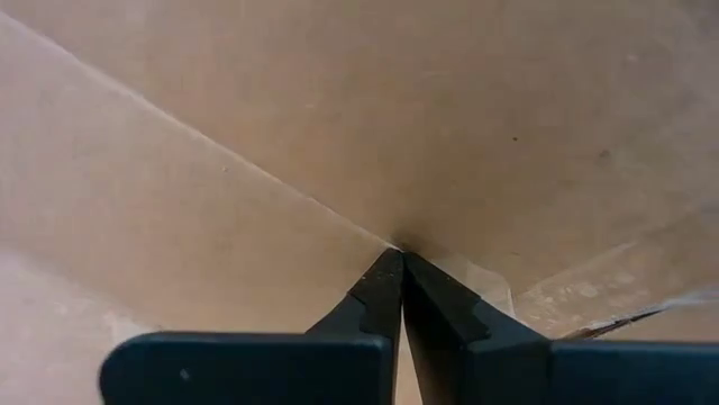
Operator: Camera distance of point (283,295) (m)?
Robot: 0.125 meters
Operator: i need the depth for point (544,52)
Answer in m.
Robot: 0.081 meters
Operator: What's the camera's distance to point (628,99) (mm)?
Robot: 85 millimeters
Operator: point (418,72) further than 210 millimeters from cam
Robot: no
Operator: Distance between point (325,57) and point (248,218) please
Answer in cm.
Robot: 5.5 centimeters
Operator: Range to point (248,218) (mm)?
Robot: 115 millimeters
